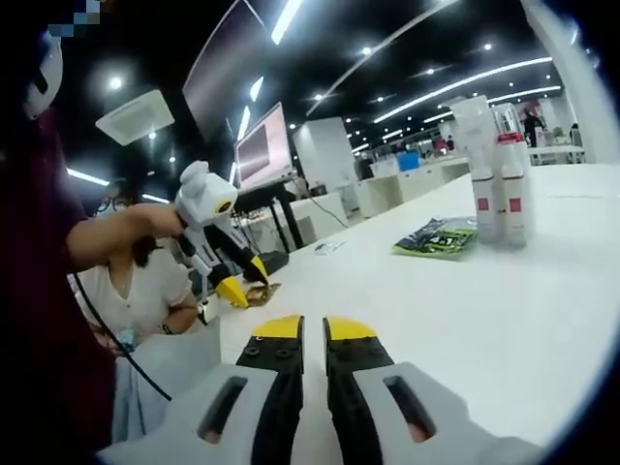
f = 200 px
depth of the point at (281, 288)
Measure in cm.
28.8 cm
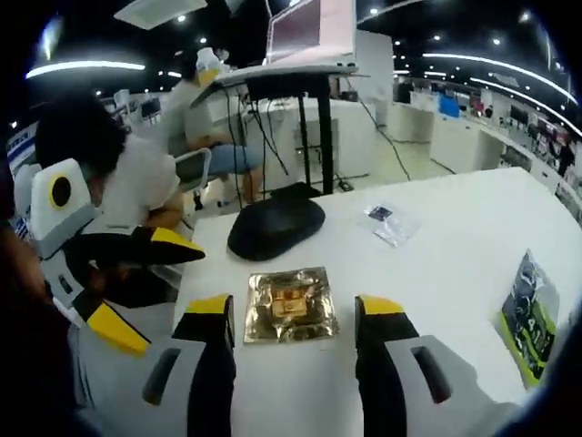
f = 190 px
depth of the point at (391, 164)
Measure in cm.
208.0 cm
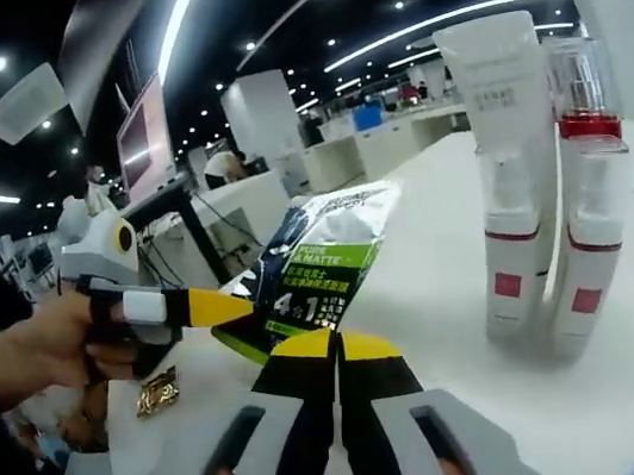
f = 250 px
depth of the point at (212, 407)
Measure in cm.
12.4 cm
